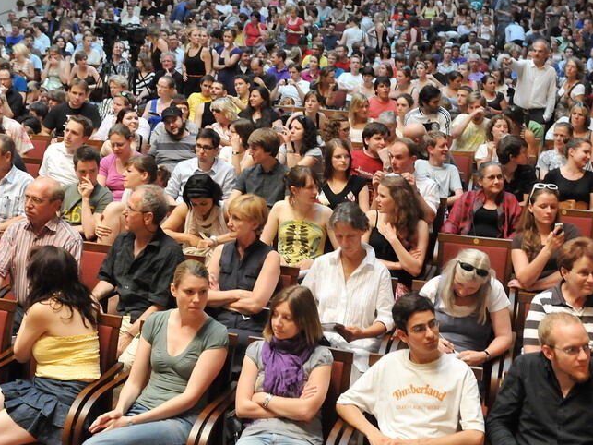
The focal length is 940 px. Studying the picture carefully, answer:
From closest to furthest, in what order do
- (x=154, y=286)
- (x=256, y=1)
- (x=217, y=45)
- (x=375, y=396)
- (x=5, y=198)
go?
(x=375, y=396)
(x=154, y=286)
(x=5, y=198)
(x=217, y=45)
(x=256, y=1)

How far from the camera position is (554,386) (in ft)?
10.3

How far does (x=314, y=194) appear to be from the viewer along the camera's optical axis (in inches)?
178

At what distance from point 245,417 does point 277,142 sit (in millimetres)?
2212

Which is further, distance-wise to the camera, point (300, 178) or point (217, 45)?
point (217, 45)

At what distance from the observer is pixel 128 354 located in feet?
12.3

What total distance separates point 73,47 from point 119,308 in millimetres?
10775

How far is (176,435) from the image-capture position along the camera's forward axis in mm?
3338

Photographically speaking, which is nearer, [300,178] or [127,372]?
[127,372]

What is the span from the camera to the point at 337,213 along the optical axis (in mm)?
3936

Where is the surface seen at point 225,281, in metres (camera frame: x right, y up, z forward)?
(-0.31, -0.26, 4.11)

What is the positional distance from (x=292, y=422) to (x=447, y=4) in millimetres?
15455

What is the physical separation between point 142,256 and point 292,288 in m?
0.93

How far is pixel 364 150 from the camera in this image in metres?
6.02

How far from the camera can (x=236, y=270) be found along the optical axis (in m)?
4.09

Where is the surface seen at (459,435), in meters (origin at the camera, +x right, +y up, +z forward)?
(0.54, -0.71, 3.14)

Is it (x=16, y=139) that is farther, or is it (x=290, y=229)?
(x=16, y=139)

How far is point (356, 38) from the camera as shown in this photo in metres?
15.5

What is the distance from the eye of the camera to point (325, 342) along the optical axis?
354 cm

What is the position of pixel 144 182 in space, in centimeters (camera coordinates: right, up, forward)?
(-83, 22, 515)

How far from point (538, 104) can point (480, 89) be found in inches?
72.3

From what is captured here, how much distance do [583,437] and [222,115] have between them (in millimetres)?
4439

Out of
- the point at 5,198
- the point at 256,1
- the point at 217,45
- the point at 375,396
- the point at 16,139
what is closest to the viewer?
the point at 375,396
